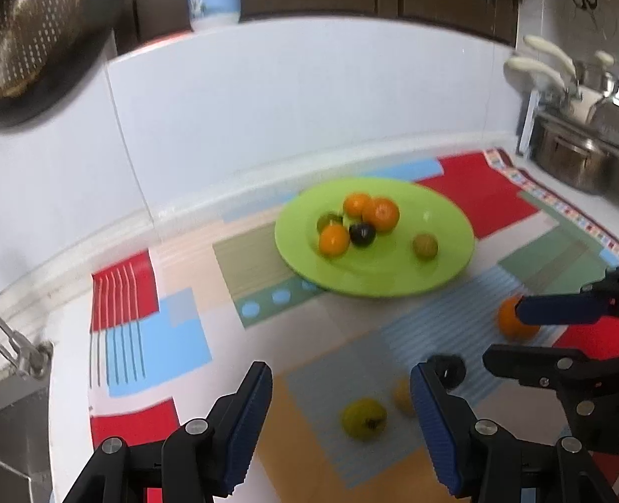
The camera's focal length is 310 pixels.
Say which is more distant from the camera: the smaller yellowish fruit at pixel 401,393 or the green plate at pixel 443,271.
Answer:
the green plate
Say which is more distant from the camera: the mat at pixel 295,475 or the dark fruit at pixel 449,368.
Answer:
the dark fruit
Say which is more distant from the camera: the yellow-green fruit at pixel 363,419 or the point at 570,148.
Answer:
the point at 570,148
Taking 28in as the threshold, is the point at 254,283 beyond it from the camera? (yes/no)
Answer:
no
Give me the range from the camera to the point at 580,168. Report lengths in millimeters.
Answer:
404mm
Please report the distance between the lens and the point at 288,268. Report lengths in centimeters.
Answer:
31cm
